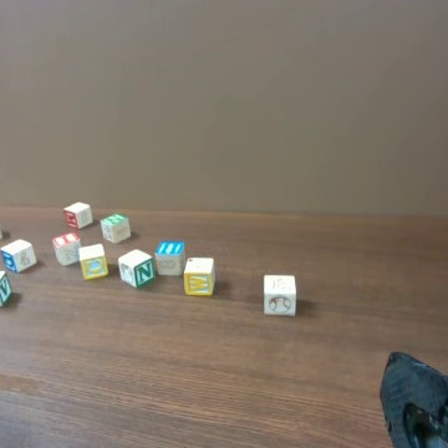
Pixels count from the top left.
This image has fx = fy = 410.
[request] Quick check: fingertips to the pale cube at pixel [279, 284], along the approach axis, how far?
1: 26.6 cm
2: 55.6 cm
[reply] 1
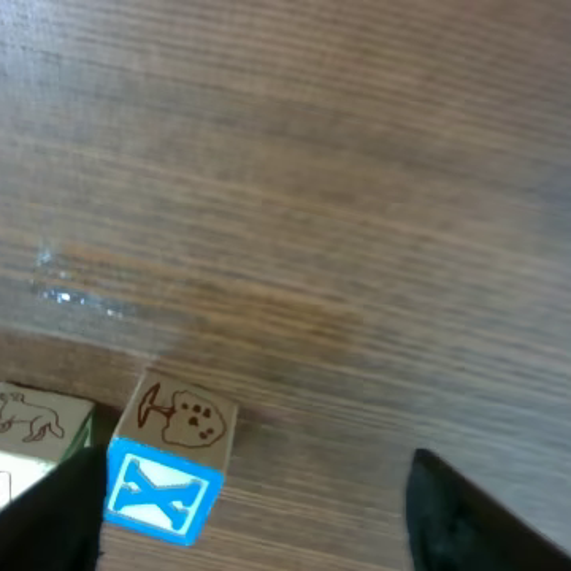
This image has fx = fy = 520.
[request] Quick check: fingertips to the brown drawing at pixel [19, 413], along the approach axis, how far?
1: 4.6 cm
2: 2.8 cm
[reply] 1
